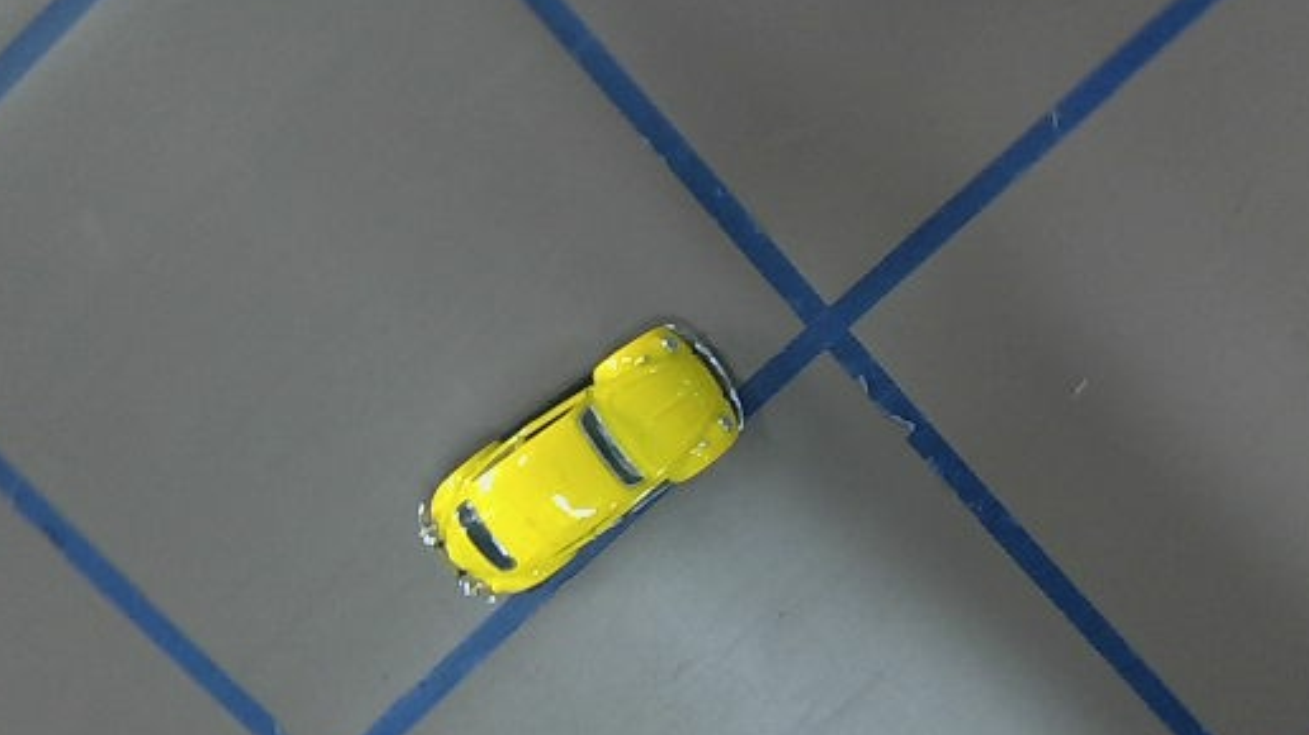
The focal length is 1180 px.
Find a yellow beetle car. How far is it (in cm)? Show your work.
Pixel: (658, 414)
Opposite edges: (452, 561), (721, 366)
Apparent span = √((721 − 452)² + (561 − 366)²) = 332 px
Physical span ≈ 11.0 cm
Depth = focal length × physical span / apparent span = 1180 × 11.0 / 332 = 39.1 cm
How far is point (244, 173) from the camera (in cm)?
38.5
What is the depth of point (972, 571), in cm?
41.7
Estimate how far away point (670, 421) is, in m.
0.38
